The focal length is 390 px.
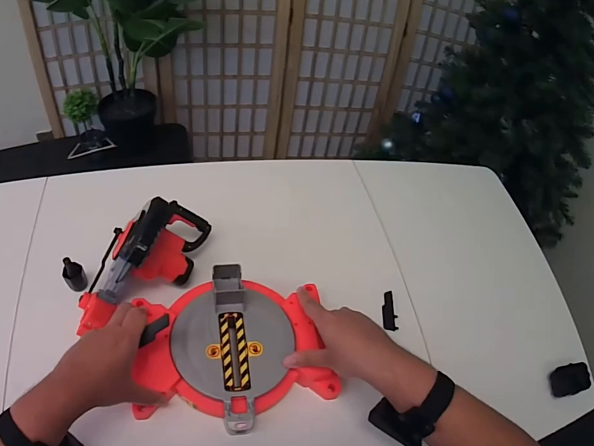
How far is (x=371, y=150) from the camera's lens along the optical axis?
4.523 feet

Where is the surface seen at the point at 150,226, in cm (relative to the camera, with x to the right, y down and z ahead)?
(-17.1, 0.3, 44.0)

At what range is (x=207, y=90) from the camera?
1.257 meters

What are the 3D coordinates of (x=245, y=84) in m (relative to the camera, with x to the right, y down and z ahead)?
(-0.154, -0.471, 1.272)

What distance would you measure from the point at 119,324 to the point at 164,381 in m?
0.090

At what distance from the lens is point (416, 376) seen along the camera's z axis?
0.360m

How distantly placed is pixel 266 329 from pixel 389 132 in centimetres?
108.3

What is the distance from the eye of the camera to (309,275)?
1.946ft

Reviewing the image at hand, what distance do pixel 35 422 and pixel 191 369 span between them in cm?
19.6

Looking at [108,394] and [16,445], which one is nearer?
[16,445]

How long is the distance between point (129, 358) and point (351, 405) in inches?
11.23

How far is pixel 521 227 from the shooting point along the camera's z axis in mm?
775

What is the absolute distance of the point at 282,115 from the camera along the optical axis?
1.379 m

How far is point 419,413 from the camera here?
1.147 ft

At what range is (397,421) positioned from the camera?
1.243 feet

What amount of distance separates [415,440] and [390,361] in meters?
0.106

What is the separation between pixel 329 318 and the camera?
0.433m

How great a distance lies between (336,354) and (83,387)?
0.849 feet

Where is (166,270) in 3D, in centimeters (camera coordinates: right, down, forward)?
(-17.1, 6.2, 49.5)
